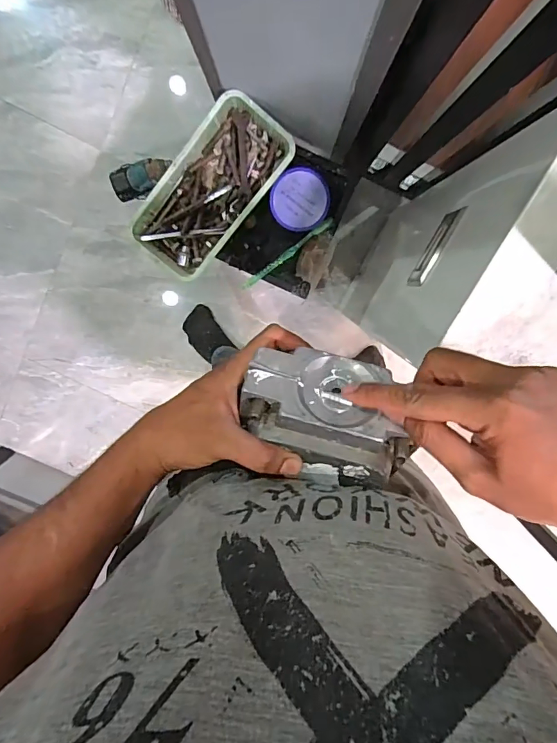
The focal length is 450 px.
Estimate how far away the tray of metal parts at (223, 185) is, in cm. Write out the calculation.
Endpoints: (267, 113), (155, 257)
True size ≈ 29.8 cm
Apparent size = √((267 − 155)² + (257 − 113)²) = 182 px
Depth = focal length × true size / apparent size = 450 × 29.8 / 182 = 73.7 cm
